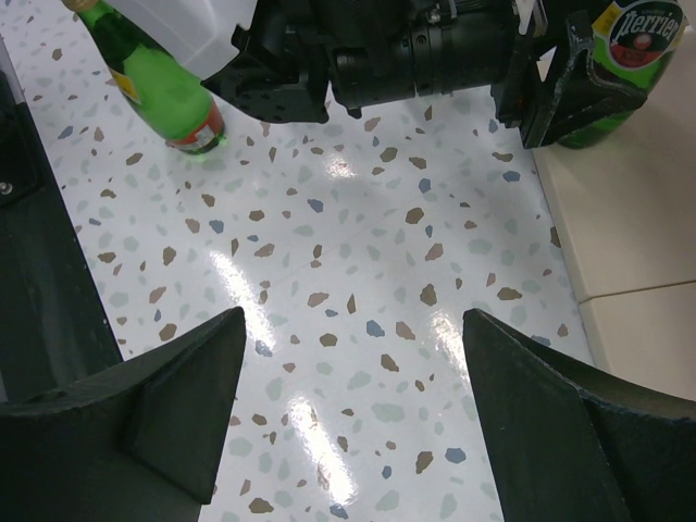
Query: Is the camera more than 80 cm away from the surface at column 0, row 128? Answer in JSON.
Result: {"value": false}
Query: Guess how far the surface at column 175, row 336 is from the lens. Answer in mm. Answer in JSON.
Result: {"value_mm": 404}
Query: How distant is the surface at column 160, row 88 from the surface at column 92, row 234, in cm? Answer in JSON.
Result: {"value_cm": 18}
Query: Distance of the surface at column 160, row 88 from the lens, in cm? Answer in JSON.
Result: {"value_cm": 37}
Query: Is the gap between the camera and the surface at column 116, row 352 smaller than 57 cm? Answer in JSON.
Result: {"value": true}
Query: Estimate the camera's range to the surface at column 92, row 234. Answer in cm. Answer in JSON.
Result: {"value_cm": 45}
